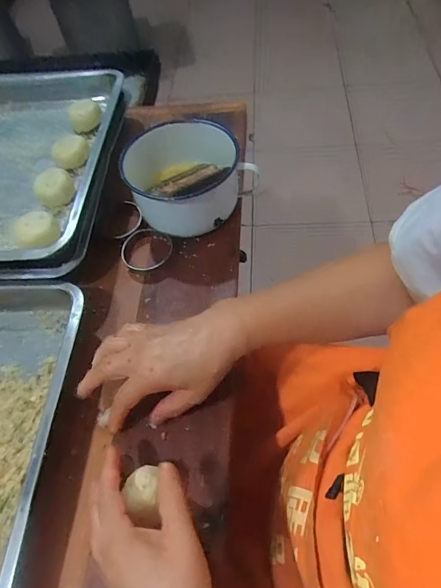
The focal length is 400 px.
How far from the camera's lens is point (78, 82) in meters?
0.66

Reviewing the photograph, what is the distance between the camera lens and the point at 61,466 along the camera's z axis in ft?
1.29

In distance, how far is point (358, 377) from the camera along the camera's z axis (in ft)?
1.35

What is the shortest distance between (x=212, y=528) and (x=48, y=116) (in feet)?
2.18

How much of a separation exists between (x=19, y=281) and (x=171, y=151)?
10.65 inches

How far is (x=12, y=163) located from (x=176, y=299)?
367mm

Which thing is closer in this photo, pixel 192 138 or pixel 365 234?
pixel 192 138

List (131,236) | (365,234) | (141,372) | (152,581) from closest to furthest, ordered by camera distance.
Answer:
(152,581), (141,372), (131,236), (365,234)

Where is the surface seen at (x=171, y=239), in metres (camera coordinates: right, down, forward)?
(-0.065, -0.073, 0.530)

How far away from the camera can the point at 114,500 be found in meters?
0.31

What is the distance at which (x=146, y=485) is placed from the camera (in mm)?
335

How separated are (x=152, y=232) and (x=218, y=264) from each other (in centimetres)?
10.0

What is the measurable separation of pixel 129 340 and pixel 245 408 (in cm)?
25.5

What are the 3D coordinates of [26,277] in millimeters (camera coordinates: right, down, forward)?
(-230, -19, 469)

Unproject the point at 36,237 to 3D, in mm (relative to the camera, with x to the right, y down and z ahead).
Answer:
(-236, -73, 507)

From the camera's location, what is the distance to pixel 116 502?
310 millimetres

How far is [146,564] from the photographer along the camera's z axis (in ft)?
0.89

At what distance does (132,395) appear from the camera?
364mm

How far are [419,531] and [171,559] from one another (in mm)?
176

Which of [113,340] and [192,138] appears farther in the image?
[192,138]

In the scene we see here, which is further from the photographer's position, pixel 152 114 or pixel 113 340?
pixel 152 114

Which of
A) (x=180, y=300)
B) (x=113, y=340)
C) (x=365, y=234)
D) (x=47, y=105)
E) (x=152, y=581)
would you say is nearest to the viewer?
(x=152, y=581)

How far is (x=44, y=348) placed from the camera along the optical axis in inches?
18.11
